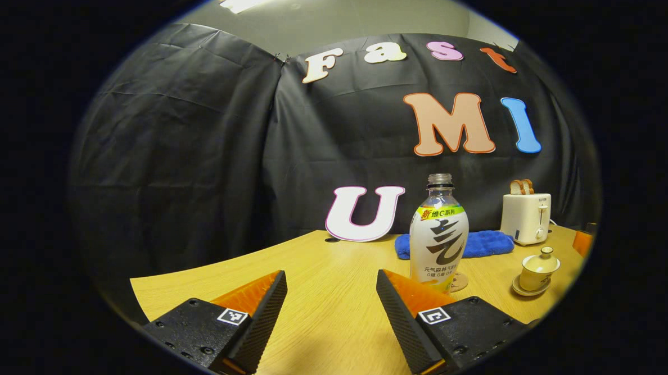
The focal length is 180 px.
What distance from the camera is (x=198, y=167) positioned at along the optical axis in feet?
1.952

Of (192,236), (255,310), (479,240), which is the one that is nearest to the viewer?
(255,310)

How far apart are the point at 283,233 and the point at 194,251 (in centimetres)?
45.0

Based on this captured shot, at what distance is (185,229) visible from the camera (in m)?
0.524

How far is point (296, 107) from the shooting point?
34.21 inches

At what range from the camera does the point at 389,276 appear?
116mm

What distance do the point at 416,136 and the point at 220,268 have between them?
84.4 centimetres

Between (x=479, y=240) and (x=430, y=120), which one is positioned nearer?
(x=479, y=240)

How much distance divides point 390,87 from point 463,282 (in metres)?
0.849

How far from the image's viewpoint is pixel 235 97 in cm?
72.2

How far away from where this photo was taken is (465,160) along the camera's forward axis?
22.71 inches

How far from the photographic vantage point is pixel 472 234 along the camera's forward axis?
0.407 m

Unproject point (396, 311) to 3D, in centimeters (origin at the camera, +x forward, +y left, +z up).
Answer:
(7.8, -3.7, -8.3)

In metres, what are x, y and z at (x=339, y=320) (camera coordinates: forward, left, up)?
(0.188, -0.007, -0.212)

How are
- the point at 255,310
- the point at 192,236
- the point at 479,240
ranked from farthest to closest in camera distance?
the point at 192,236
the point at 479,240
the point at 255,310

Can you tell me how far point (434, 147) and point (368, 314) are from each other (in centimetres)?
68.1

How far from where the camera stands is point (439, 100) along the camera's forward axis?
1.984 feet

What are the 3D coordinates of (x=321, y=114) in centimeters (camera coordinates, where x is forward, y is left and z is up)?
(83.0, 6.1, 41.2)

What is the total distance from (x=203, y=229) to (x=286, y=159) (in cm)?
54.3

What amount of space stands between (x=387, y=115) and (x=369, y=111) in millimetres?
86

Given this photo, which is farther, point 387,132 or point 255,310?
point 387,132

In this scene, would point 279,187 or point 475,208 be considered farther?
point 279,187

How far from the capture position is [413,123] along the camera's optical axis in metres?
0.662
